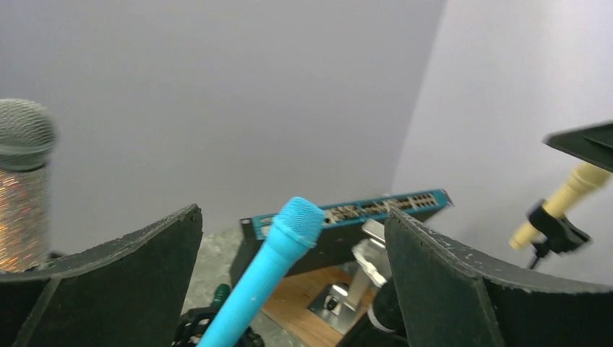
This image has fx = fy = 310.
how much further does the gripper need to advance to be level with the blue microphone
Something like 0.065 meters.
